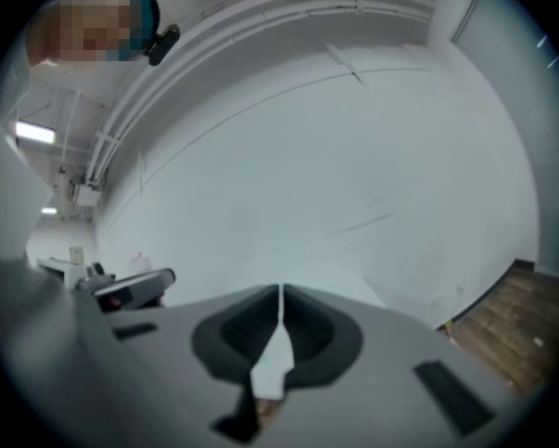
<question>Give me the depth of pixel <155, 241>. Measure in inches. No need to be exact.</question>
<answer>46 inches</answer>
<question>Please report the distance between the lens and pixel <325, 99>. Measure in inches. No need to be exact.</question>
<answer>29 inches</answer>
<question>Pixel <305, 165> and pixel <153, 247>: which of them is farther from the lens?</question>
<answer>pixel <153, 247></answer>
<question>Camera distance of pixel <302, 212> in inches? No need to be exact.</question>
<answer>32 inches</answer>
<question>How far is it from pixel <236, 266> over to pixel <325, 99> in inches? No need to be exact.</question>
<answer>52 inches</answer>
